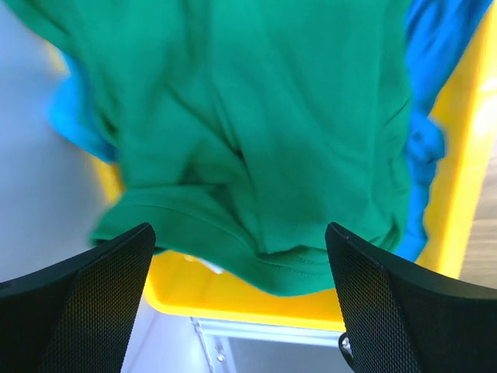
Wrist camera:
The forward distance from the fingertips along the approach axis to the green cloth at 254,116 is 5.4 centimeters.
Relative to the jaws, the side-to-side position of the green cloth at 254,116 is 0.8 centimeters to the right.
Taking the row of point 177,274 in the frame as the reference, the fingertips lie above it.
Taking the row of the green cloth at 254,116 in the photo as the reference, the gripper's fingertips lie below it.
